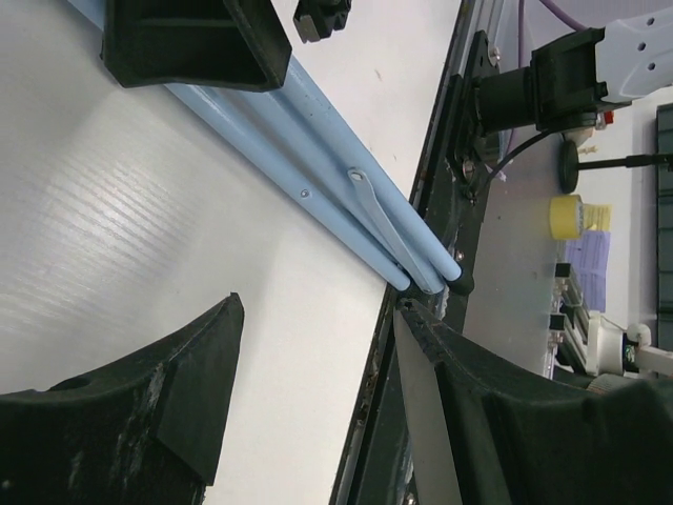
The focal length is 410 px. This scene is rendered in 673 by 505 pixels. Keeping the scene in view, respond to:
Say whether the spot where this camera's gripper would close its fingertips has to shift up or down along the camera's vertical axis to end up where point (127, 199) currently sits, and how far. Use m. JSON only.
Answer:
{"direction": "up", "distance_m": 0.044}

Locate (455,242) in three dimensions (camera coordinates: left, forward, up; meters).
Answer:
(-0.125, 0.441, 0.016)

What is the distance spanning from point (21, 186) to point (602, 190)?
2.736 m

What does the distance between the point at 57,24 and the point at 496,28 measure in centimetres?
56.5

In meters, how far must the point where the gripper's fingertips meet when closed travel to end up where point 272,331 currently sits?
0.101

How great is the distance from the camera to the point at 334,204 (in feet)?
0.850

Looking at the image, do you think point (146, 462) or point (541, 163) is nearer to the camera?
point (146, 462)

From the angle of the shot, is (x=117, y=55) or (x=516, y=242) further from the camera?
(x=516, y=242)

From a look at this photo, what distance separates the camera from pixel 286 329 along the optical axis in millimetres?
250

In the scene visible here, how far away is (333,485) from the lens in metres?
0.283

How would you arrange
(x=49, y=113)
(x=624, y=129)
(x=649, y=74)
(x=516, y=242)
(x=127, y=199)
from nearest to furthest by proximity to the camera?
(x=49, y=113) < (x=127, y=199) < (x=649, y=74) < (x=516, y=242) < (x=624, y=129)

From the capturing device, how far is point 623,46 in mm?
356

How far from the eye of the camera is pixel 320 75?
0.906ft

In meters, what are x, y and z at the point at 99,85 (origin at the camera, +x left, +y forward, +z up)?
(0.099, 0.168, 0.071)

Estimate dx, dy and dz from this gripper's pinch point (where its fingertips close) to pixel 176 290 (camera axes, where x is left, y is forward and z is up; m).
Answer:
(0.071, 0.045, 0.003)

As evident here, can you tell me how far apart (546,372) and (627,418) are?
2.701 feet

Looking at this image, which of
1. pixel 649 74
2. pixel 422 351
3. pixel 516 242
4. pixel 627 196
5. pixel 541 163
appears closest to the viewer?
pixel 422 351

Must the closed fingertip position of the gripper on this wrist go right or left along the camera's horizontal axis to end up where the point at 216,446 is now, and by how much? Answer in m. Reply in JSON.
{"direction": "left", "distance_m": 0.028}

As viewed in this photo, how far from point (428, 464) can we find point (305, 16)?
0.136 metres

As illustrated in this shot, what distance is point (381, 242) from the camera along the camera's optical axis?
0.944 ft

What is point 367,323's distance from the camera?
31.6cm

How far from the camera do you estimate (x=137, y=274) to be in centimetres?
17.9

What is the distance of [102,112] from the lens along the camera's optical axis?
16.9 centimetres

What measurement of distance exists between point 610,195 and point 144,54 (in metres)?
2.687

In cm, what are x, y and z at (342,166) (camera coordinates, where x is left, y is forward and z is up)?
(-0.2, 23.1, 5.1)

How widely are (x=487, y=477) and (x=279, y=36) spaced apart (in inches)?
5.38

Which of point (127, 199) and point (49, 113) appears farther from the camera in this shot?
point (127, 199)
